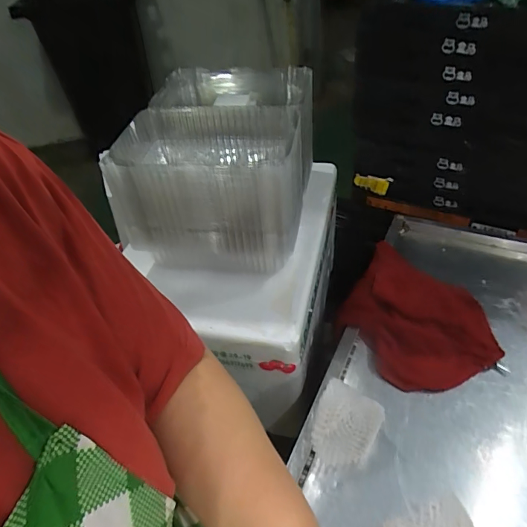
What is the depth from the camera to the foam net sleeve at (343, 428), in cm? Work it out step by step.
Edge pixels: (360, 392), (326, 465)
True span across the view ≈ 10.2 cm
Span in the image = sqrt((360 - 326)^2 + (465 - 392)^2) = 81 px
Focal length ≈ 420 px
Distance = focal length * true span / span in the image = 420 * 10.2 / 81 = 52.9 cm
